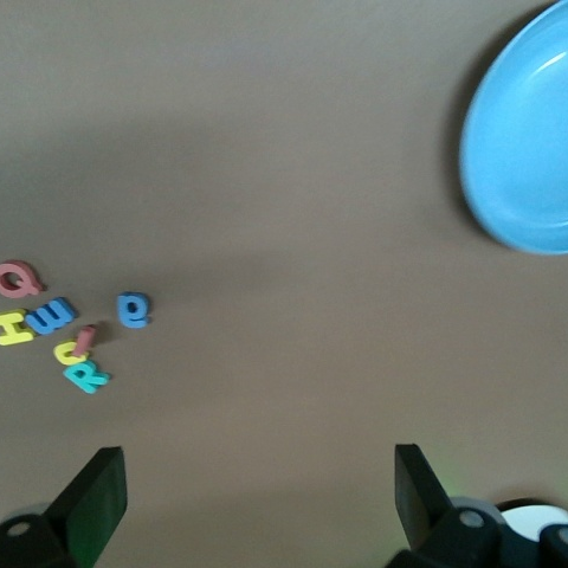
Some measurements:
**Would you say the blue plate located at (563, 153) is less than 30 cm from the gripper's fingertips? Write 1 for yes and 0 for no.**
0

**How much space is there between your fingertips and the blue letter located at (56, 314)? Use a full sentence.**
The straight-line distance between the gripper tips and the blue letter located at (56, 314) is 30.7 cm.

